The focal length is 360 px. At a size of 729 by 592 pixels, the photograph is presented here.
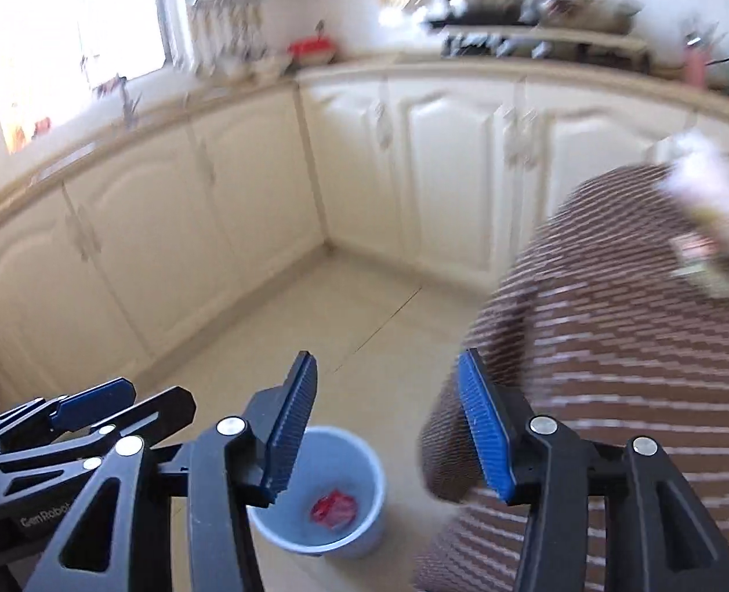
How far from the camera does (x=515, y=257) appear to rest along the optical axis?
3.178ft

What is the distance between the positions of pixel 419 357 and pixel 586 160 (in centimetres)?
73.1

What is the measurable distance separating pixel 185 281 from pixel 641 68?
1.563 m

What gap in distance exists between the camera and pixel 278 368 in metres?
1.126

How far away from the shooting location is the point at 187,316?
3.757 feet

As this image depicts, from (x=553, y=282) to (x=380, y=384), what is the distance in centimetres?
87.6

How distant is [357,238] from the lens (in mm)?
1418

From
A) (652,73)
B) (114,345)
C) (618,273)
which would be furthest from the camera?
(114,345)

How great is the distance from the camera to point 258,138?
3.686ft

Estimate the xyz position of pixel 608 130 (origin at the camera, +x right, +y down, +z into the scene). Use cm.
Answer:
(52.9, -35.5, 58.6)

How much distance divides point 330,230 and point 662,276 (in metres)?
1.398

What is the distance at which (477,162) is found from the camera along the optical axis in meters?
0.875

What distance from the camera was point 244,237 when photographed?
123.3 centimetres

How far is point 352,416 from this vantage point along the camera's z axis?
3.115 feet

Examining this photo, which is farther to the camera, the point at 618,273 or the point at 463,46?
the point at 463,46

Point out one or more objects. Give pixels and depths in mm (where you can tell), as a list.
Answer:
- red wrapper (334, 509): 705 mm
- cluttered countertop (530, 44): 704 mm
- flat packet (700, 264)
- brown dotted tablecloth (675, 363): 123 mm

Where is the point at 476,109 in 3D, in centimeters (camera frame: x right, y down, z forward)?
(27.7, -46.4, 78.0)

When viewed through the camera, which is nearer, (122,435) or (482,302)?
(122,435)
